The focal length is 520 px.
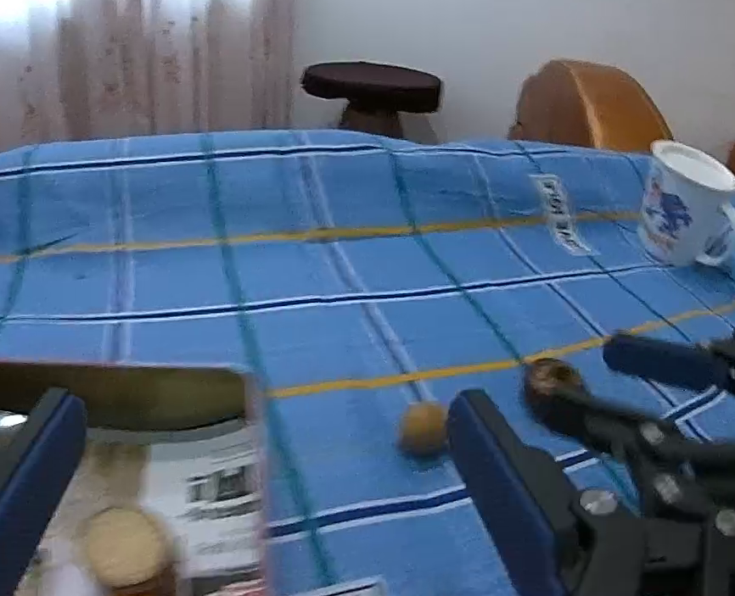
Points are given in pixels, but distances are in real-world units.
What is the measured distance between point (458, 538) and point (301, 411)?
10.1 cm

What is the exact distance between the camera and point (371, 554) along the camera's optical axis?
194 mm

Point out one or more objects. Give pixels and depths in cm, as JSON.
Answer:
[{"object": "tan fruit", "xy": [423, 426], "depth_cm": 23.6}, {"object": "blue checked cloth", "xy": [193, 254], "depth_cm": 36.1}, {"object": "metal tray", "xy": [101, 385], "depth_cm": 20.4}, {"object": "dark fruit", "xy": [549, 378], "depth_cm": 27.1}]

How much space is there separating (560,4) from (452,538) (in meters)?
2.596

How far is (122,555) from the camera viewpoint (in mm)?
145

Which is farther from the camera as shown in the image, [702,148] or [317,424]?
[702,148]

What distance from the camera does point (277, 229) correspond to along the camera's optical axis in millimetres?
395

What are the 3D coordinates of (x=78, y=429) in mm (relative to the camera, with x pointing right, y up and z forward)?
(-65, -32, 104)

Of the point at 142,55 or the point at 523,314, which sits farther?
the point at 142,55

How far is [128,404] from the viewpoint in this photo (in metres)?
0.213

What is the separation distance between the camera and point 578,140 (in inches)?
53.67

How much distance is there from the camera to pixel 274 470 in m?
0.224

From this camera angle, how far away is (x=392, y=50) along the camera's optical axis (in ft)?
7.799

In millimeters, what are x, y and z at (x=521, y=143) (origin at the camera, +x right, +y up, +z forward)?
(164, 154, 505)

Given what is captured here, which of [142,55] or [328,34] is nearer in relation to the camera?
[142,55]

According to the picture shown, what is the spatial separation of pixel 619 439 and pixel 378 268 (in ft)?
0.801

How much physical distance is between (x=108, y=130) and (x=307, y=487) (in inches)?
52.89

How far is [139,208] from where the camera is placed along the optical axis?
36.8 cm
